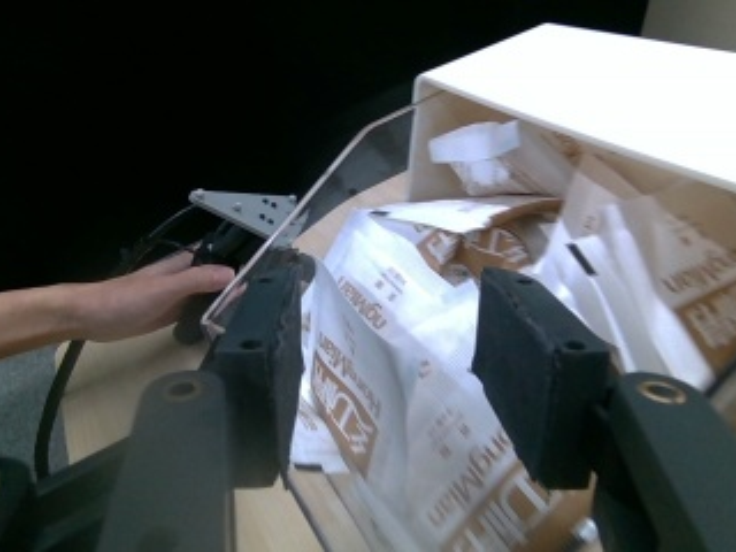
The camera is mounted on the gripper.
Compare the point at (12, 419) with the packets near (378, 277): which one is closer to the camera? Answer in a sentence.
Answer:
The packets near (378, 277) sit closer.
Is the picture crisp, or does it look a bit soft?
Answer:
It looks a bit soft, with some blur on the printed packaging.
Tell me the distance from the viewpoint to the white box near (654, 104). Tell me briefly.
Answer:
14 cm from the camera.
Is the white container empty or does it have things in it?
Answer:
It has things in it
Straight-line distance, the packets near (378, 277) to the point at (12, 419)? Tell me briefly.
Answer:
Looks like 163 cm.
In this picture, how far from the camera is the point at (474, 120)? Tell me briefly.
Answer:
19 cm or so.
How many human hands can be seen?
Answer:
One hand
